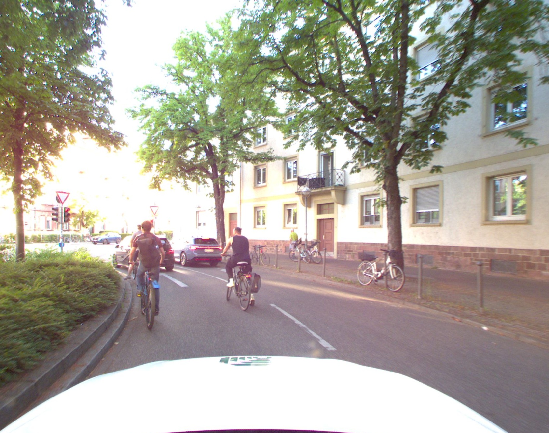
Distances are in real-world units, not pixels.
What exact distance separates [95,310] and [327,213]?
15790 millimetres

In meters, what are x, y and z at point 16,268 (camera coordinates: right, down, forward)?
(-5.58, 1.11, 6.27)

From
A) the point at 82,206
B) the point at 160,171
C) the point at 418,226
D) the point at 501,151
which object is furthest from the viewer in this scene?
the point at 82,206

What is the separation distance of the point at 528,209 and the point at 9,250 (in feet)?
52.3

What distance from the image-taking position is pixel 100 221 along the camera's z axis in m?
55.1

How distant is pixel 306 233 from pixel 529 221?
8.60 meters

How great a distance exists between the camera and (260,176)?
24.4 meters

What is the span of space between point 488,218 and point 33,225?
50928 mm

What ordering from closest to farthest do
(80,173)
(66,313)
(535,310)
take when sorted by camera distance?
(66,313) → (535,310) → (80,173)

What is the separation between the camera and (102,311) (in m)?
5.05

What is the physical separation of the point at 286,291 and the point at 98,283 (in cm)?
478

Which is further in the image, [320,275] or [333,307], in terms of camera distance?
[320,275]

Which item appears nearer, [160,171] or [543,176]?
[543,176]

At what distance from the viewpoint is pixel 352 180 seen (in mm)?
17759

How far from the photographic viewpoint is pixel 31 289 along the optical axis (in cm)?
460

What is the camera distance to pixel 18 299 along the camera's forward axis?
11.8ft

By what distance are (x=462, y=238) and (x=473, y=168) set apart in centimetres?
253

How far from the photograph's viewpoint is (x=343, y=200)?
18.1 m

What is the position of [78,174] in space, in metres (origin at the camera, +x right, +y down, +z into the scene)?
(-32.86, -6.92, 50.35)

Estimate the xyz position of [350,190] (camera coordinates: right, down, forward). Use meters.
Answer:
(3.95, -1.33, 17.86)

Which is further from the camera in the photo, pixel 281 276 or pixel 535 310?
pixel 281 276

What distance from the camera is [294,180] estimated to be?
21.3 metres

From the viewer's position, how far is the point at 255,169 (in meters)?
24.3
